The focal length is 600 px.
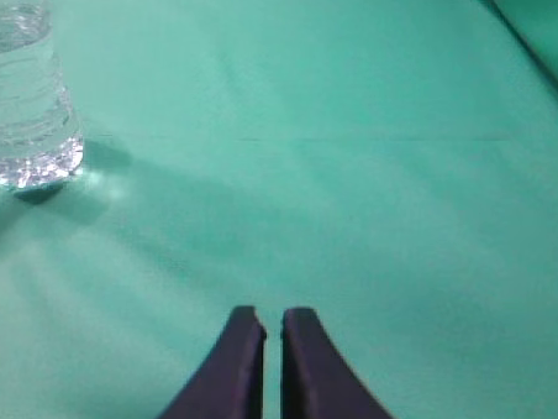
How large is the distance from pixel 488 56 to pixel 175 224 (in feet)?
0.897

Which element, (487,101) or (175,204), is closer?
(175,204)

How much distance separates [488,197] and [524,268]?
0.051 metres

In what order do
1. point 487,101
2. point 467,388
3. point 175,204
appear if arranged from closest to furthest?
1. point 467,388
2. point 175,204
3. point 487,101

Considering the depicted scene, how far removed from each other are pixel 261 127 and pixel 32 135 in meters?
0.137

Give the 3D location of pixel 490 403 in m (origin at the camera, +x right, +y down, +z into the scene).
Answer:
(0.083, 0.075, 0.245)

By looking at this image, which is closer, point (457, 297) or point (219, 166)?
point (457, 297)

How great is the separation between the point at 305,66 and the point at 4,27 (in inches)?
8.73

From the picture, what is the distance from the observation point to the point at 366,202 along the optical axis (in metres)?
0.332

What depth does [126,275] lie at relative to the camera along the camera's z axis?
0.975 feet

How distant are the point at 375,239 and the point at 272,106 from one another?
13.5 cm

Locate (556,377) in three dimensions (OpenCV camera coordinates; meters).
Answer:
(0.112, 0.067, 0.253)

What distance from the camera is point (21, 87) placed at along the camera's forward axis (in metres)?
0.298

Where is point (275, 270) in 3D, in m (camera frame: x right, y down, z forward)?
(-0.002, 0.029, 0.297)

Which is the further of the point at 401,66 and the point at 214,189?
the point at 401,66

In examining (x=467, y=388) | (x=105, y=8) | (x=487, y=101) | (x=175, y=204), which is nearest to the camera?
(x=467, y=388)

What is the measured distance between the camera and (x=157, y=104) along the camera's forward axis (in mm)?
408

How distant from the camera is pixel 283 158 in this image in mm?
361

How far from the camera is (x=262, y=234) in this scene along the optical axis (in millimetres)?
316

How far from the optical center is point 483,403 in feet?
0.806

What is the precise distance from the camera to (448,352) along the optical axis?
262 millimetres

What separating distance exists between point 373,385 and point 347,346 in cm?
2.0

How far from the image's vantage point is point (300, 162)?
359 mm
